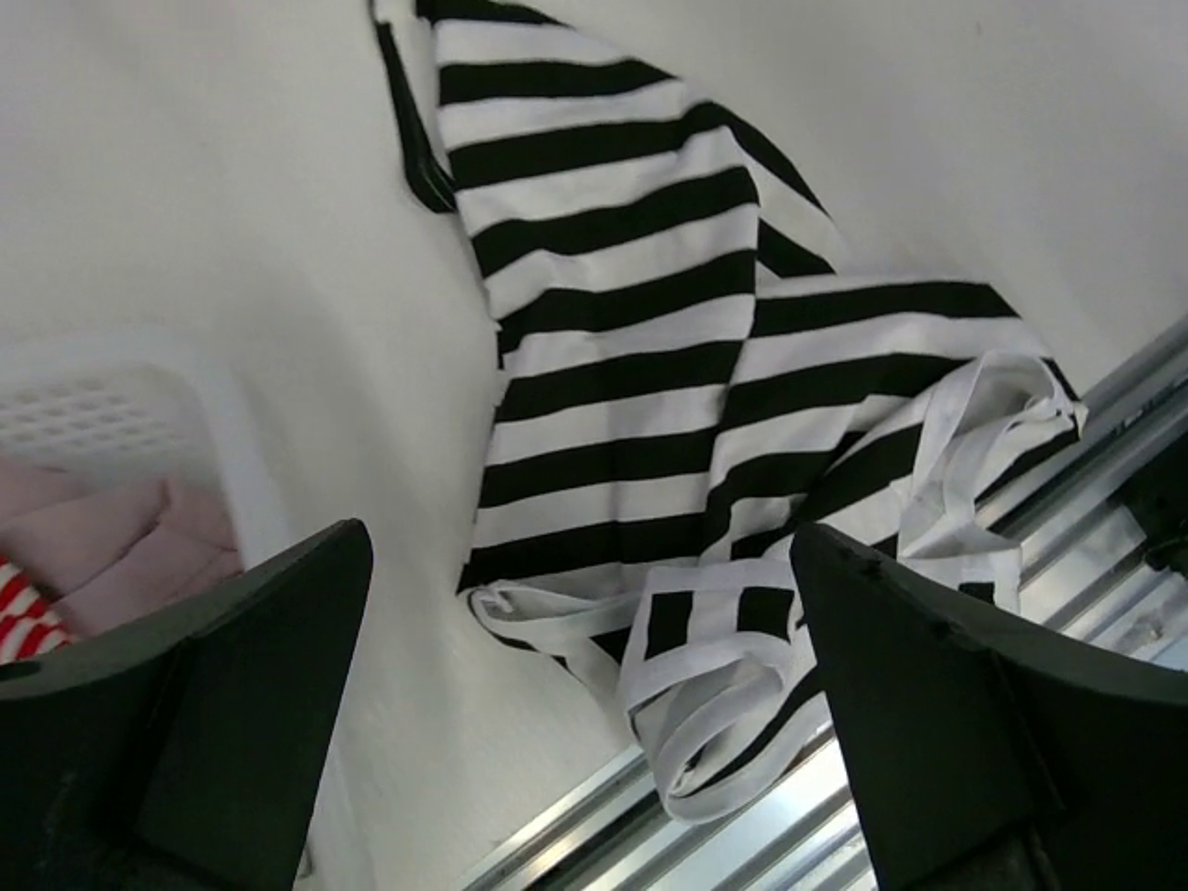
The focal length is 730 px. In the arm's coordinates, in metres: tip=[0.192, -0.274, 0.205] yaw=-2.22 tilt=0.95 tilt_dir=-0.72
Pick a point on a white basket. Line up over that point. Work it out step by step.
White basket: pixel (130, 403)
Going straight down, the gripper lands at: (552, 526)
Error right in the picture ≈ -0.152 m
Error up in the picture ≈ 0.043 m
Picture right, in the arm's axes = (cos(yaw), sin(yaw)) = (cos(-2.22), sin(-2.22)) = (-0.605, -0.797)
Picture up, in the arm's axes = (-sin(yaw), cos(yaw)) = (0.797, -0.605)
Move = error right × picture right + error up × picture up = -0.152 × (-0.605, -0.797) + 0.043 × (0.797, -0.605) = (0.126, 0.095) m
Goal = tip + move = (0.192, -0.274) + (0.126, 0.095) = (0.318, -0.179) m
Length of the move = √(0.126² + 0.095²) = 0.158 m
Lined up before the move (within 0.02 m)? 0.158 ≥ 0.02, so no
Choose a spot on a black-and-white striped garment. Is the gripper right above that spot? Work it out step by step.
Black-and-white striped garment: pixel (715, 394)
Going straight down, the gripper lands at: (552, 526)
Error right in the picture ≈ 0.067 m
Error up in the picture ≈ 0.057 m
Picture right, in the arm's axes = (cos(yaw), sin(yaw)) = (cos(-2.22), sin(-2.22)) = (-0.605, -0.797)
Picture up, in the arm's axes = (-sin(yaw), cos(yaw)) = (0.797, -0.605)
Move = error right × picture right + error up × picture up = 0.067 × (-0.605, -0.797) + 0.057 × (0.797, -0.605) = (0.005, -0.088) m
Goal = tip + move = (0.192, -0.274) + (0.005, -0.088) = (0.197, -0.362) m
Length of the move = √(0.005² + (-0.088)²) = 0.088 m
Lined up (within 0.02 m)? 0.088 ≥ 0.02, so no
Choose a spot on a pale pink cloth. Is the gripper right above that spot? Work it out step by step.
Pale pink cloth: pixel (121, 552)
Going straight down, the gripper lands at: (552, 526)
Error right in the picture ≈ -0.166 m
Error up in the picture ≈ -0.010 m
Picture right, in the arm's axes = (cos(yaw), sin(yaw)) = (cos(-2.22), sin(-2.22)) = (-0.605, -0.797)
Picture up, in the arm's axes = (-sin(yaw), cos(yaw)) = (0.797, -0.605)
Move = error right × picture right + error up × picture up = -0.166 × (-0.605, -0.797) + (-0.010) × (0.797, -0.605) = (0.092, 0.138) m
Goal = tip + move = (0.192, -0.274) + (0.092, 0.138) = (0.284, -0.136) m
Length of the move = √(0.092² + 0.138²) = 0.166 m
Lined up (within 0.02 m)? 0.166 ≥ 0.02, so no
